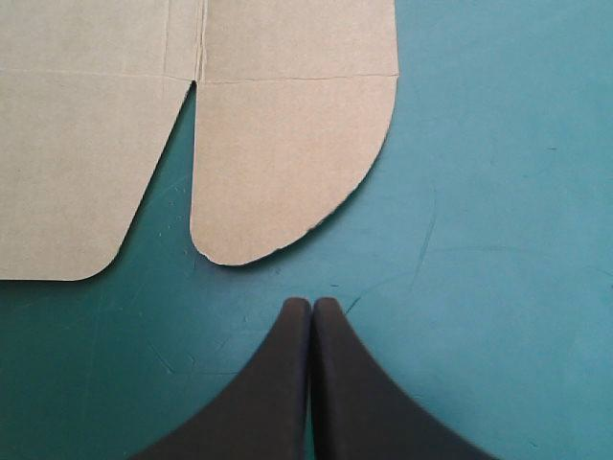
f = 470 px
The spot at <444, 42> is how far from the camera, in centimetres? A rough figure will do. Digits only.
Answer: 23
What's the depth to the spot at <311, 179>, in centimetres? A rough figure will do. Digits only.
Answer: 21
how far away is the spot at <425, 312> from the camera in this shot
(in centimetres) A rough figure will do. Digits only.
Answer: 20
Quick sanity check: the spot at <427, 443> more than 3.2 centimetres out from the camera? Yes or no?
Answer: Yes
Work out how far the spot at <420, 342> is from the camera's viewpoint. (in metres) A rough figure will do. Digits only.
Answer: 0.19
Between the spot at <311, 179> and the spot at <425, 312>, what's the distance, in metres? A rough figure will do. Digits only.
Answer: 0.07
